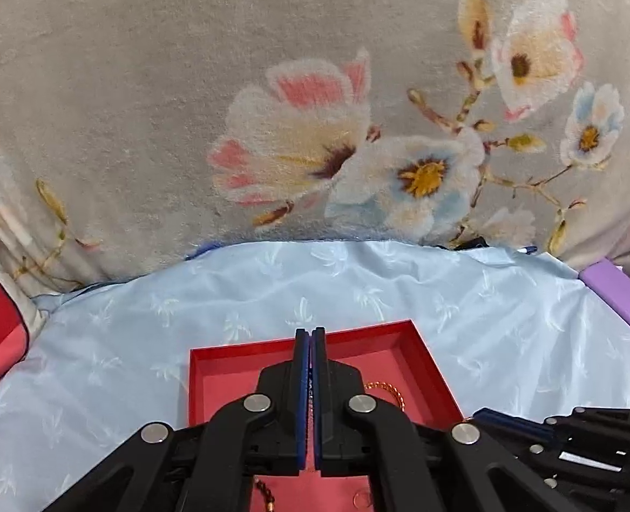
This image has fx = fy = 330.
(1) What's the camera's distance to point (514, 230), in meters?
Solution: 0.50m.
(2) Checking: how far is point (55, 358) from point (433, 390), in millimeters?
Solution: 438mm.
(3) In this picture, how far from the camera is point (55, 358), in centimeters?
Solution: 30cm.
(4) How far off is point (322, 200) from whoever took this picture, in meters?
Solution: 0.41m.
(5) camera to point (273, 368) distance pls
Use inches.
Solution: 4in.
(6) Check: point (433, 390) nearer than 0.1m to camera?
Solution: No.
